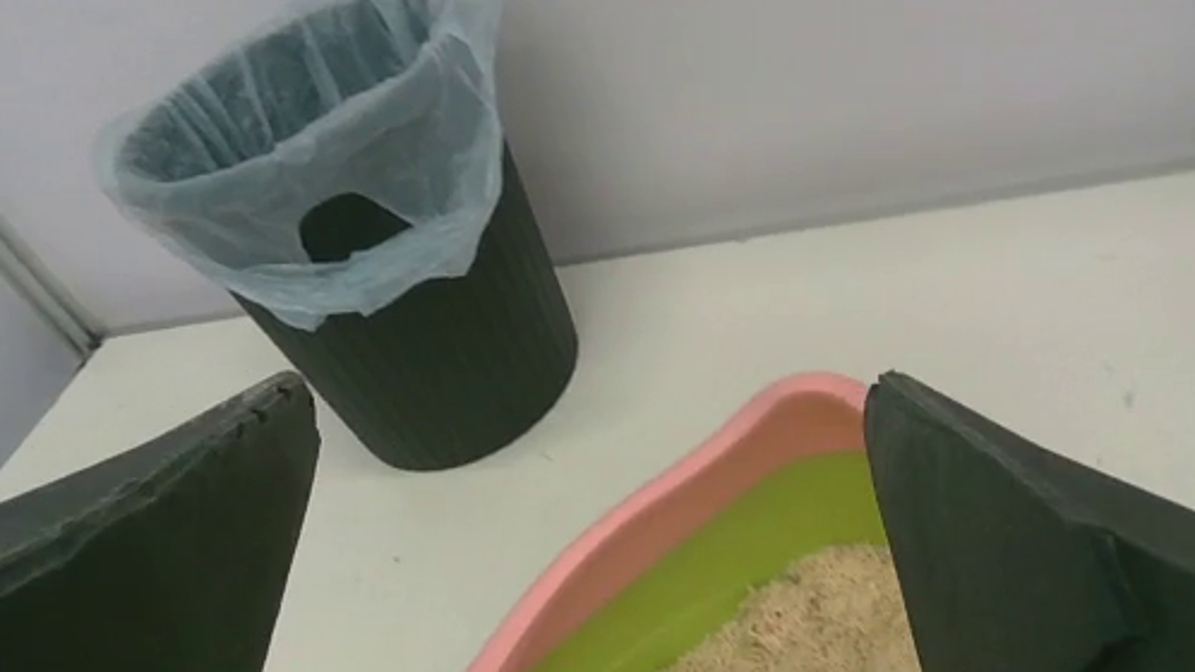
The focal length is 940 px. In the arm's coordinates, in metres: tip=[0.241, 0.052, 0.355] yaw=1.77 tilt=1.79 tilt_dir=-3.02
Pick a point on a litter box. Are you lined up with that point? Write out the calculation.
Litter box: pixel (776, 490)
Where the gripper would land if lowered straight down: below the picture
Error right in the picture ≈ -0.002 m
Error up in the picture ≈ 0.193 m
Picture right, in the arm's axes = (cos(yaw), sin(yaw)) = (cos(1.77), sin(1.77)) = (-0.198, 0.980)
Picture up, in the arm's axes = (-sin(yaw), cos(yaw)) = (-0.980, -0.198)
Move = error right * picture right + error up * picture up = -0.002 * (-0.198, 0.980) + 0.193 * (-0.980, -0.198) = (-0.189, -0.040) m
Goal = tip + move = (0.241, 0.052) + (-0.189, -0.040) = (0.052, 0.012) m
Length of the move = sqrt((-0.189)^2 + (-0.040)^2) = 0.193 m
Lined up (within 0.02 m)? 0.193 >= 0.02, so no
